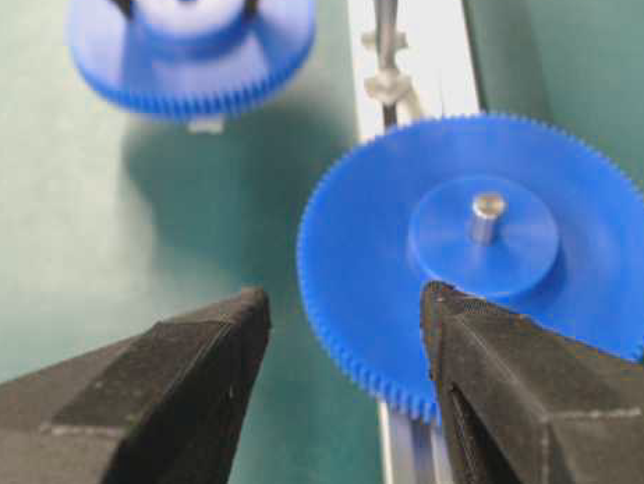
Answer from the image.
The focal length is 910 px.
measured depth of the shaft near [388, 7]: 40.6 centimetres
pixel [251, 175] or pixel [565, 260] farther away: pixel [251, 175]
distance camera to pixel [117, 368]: 10.5 centimetres
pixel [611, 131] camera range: 44.6 centimetres
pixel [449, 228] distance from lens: 34.5 centimetres
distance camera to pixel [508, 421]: 10.5 centimetres
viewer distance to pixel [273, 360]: 38.2 centimetres
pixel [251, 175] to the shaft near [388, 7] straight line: 10.1 centimetres
